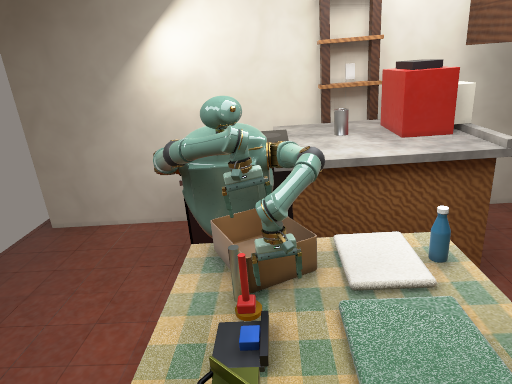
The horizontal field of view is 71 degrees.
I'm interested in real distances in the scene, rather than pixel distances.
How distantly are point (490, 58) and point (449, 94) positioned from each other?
1.164m

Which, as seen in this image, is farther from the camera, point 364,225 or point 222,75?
point 222,75

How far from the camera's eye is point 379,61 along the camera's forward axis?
9.658 feet

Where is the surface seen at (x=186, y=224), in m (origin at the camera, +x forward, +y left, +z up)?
(3.578, 0.688, -0.322)

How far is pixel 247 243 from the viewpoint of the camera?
1.442m

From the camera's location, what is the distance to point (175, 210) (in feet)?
11.908

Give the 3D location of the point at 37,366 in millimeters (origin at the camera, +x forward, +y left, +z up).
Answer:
(1965, 1188, -949)

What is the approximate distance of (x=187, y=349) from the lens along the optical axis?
93.3 cm

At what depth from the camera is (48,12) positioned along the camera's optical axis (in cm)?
304.8

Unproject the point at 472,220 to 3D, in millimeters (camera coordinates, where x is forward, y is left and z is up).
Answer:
(2200, -1318, -173)

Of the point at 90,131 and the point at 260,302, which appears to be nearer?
the point at 260,302

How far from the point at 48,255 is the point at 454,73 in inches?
136.00

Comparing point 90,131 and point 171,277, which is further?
point 90,131

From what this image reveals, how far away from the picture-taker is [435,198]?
2161 millimetres

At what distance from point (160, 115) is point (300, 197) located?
175.7 cm

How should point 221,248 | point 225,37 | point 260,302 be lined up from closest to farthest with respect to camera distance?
point 260,302 < point 221,248 < point 225,37

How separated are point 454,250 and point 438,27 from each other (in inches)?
95.64

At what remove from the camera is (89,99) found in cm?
328.4

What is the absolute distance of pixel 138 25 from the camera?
3.054 meters

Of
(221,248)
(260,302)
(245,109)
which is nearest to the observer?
(260,302)

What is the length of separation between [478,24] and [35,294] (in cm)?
372.1

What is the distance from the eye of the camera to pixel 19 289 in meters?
2.704

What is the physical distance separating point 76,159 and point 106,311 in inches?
68.32
